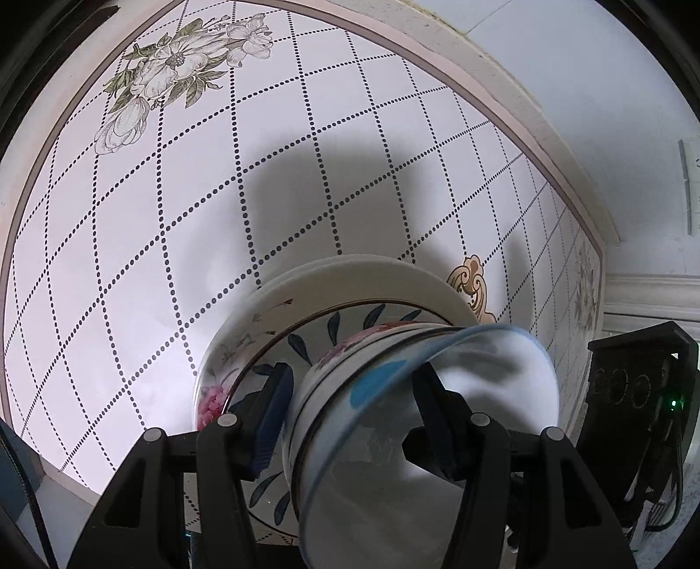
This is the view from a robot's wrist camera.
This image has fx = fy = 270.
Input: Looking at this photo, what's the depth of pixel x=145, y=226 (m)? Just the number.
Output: 0.129
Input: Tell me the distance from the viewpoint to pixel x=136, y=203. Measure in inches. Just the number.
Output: 4.9
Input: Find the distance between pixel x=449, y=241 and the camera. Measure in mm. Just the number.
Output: 210
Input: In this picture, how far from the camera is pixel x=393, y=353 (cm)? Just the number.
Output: 9.5
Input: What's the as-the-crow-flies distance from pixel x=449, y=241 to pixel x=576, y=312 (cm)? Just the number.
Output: 30.6
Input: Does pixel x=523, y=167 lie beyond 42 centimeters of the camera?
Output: no
